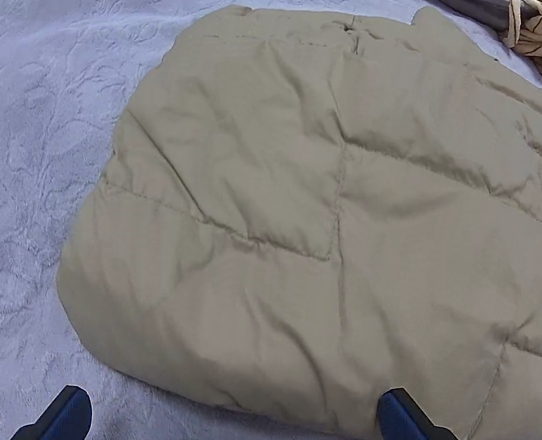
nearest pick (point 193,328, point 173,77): point 193,328
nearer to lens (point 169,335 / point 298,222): point 169,335
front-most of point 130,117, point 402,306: point 402,306
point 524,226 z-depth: 13 cm
